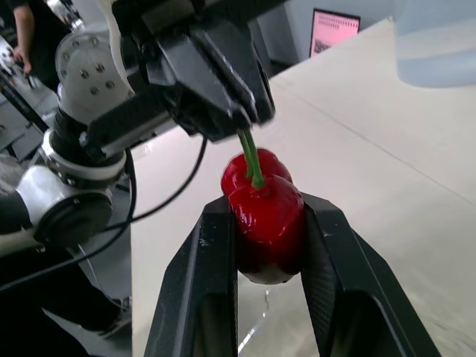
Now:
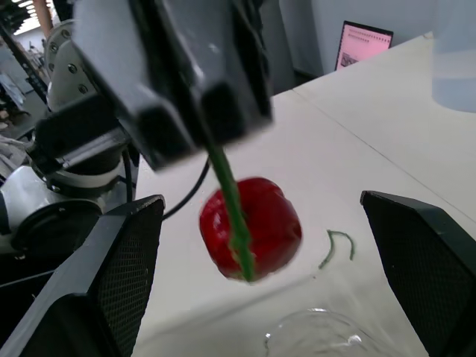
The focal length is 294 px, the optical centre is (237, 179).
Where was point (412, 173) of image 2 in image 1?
[383, 147]
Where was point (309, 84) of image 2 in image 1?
[286, 73]
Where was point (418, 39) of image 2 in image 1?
[384, 22]
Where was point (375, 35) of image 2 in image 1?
[344, 20]
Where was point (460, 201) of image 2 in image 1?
[425, 167]
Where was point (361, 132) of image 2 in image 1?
[337, 114]
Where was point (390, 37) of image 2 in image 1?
[358, 22]
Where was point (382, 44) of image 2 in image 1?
[351, 29]
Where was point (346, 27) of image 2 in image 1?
[316, 14]
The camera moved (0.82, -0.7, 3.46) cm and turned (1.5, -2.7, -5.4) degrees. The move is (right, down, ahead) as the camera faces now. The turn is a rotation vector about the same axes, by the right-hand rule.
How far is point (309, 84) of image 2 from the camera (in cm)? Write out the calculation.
Same point in image 1: (286, 73)
Lens distortion: small
Without the rotation = (286, 73) rotated by (-1.5, 2.7, 5.4) degrees = (309, 86)
Shift in y = 86 − 84 = 2 px, too small to triangulate
Depth ≈ 69.3 cm
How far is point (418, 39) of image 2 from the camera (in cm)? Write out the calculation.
Same point in image 1: (384, 22)
Lens distortion: small
Without the rotation = (384, 22) rotated by (-1.5, 2.7, 5.4) degrees = (414, 43)
Shift in x = 414 − 418 = -4 px, too small to triangulate
Depth ≈ 68.6 cm
